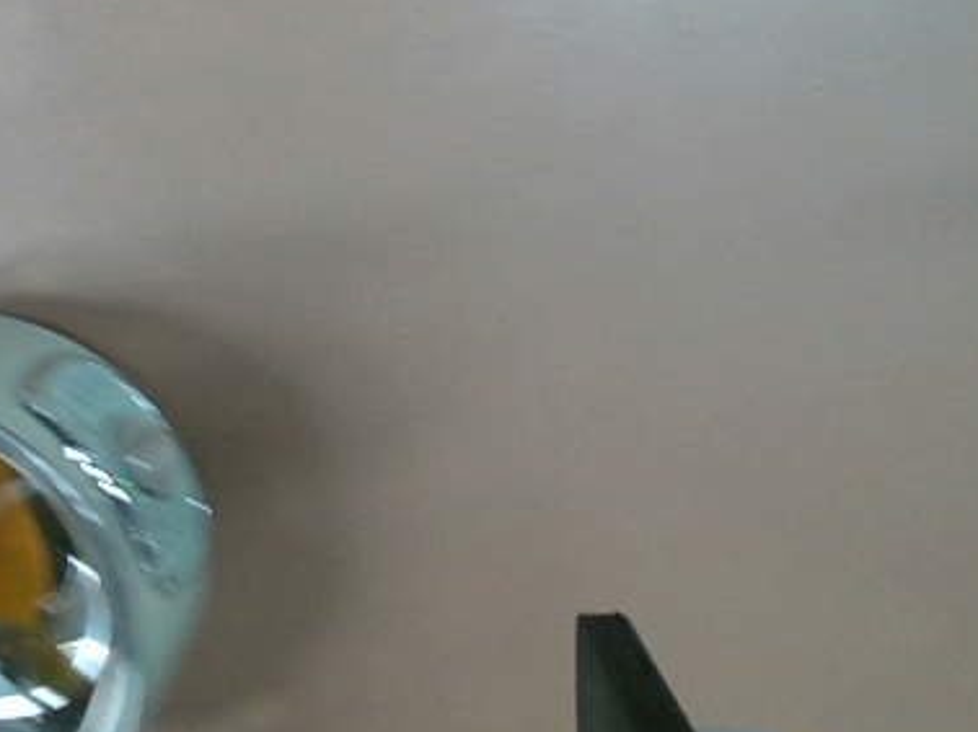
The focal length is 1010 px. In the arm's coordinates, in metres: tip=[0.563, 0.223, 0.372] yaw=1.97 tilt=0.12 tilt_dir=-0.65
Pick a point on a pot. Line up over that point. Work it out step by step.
Pot: pixel (128, 521)
Where the gripper would land: (398, 258)
Gap right in the image ≈ -0.116 m
Gap up in the image ≈ -0.102 m
Image right, in the arm's axes = (cos(yaw), sin(yaw)) = (cos(1.97), sin(1.97)) = (-0.389, 0.921)
Image up, in the arm's axes = (-sin(yaw), cos(yaw)) = (-0.921, -0.389)
Move = gap right · image right + gap up · image up = -0.116 · (-0.389, 0.921) + (-0.102) · (-0.921, -0.389) = (0.139, -0.067) m
New position = tip + move = (0.563, 0.223) + (0.139, -0.067) = (0.702, 0.156) m
Distance to move = √(0.139² + (-0.067)²) = 0.154 m
Lined up before the move (within 0.02 m)? 0.154 ≥ 0.02, so no
